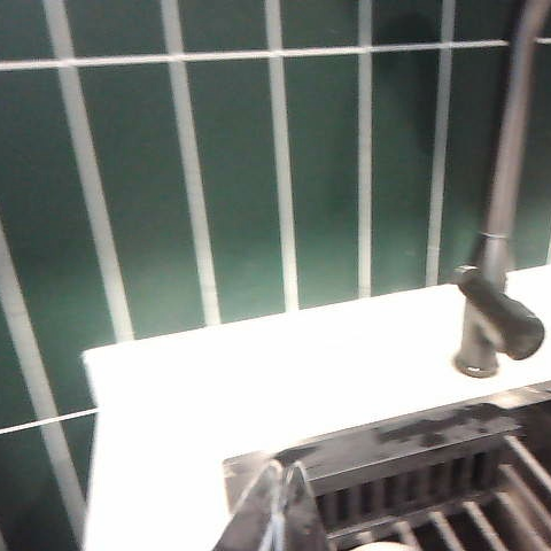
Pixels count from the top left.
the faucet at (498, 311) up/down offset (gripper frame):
0.15 m down
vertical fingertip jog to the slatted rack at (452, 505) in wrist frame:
0.31 m down
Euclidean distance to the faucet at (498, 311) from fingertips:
0.35 m
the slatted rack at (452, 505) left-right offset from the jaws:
0.11 m right
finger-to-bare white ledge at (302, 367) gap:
0.43 m
